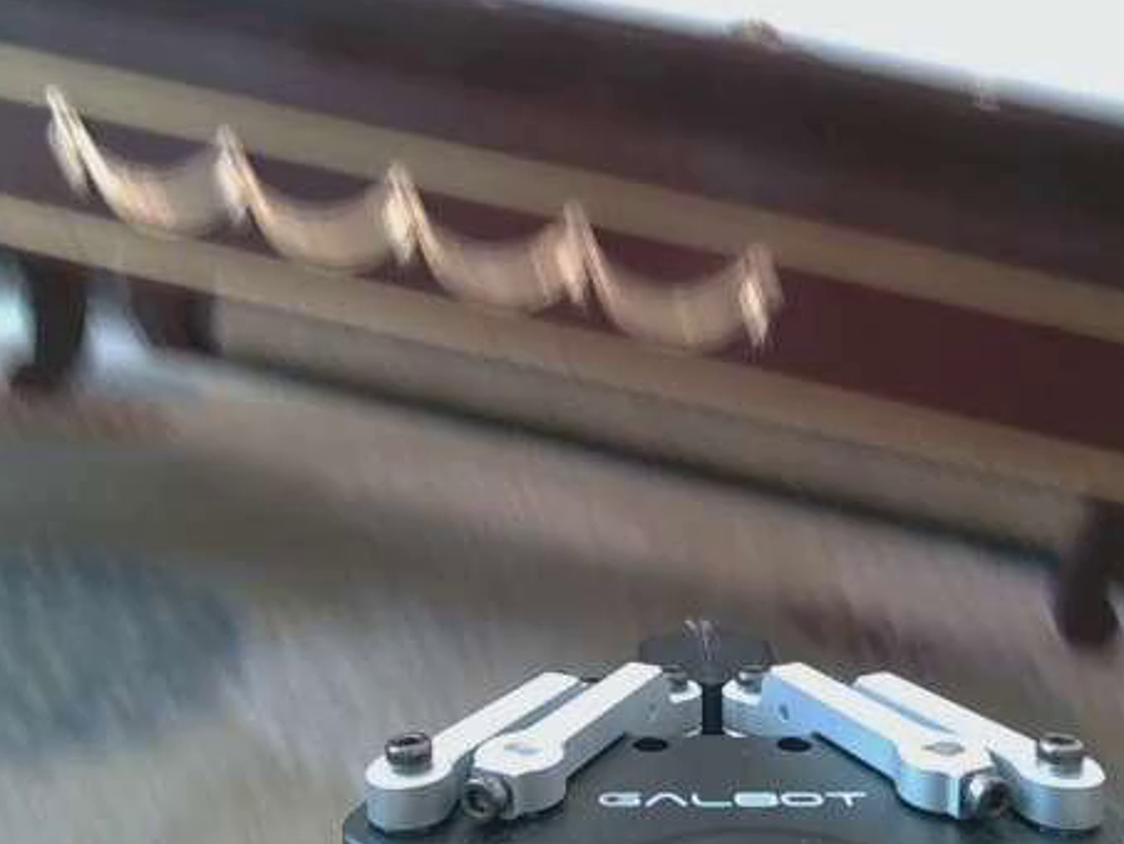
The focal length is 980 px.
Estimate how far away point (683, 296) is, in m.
0.579
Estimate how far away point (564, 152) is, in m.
0.568
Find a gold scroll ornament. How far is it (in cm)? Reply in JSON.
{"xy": [207, 192], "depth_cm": 60.0}
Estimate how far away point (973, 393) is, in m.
0.573
